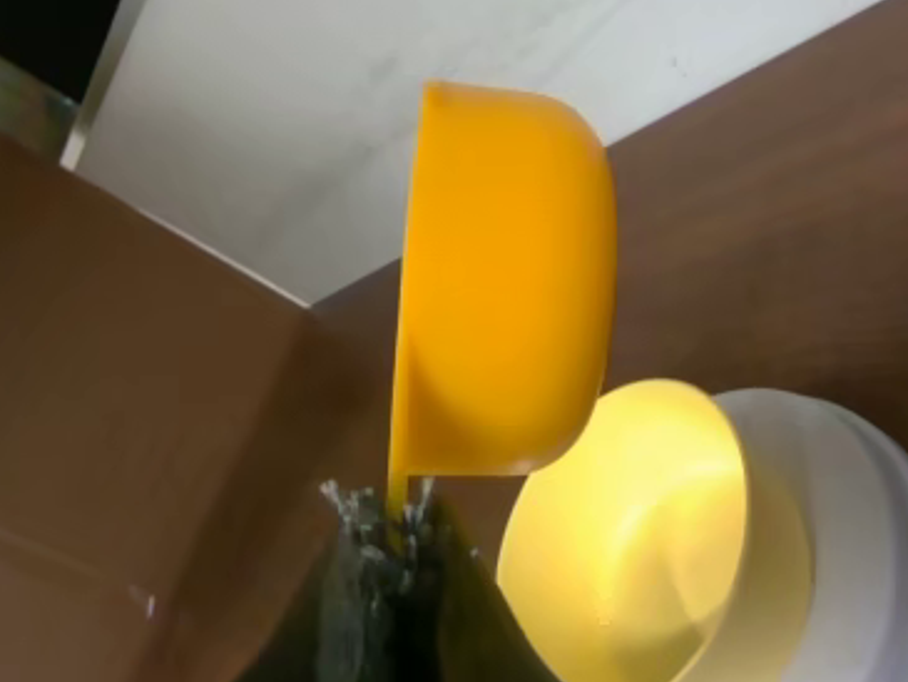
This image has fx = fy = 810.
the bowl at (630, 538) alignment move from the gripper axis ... 8.8 cm right, 17.6 cm down
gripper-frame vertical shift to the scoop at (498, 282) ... 2.2 cm up
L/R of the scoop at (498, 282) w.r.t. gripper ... Right
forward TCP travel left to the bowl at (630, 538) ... 17.5 cm
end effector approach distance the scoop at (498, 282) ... 2.2 cm
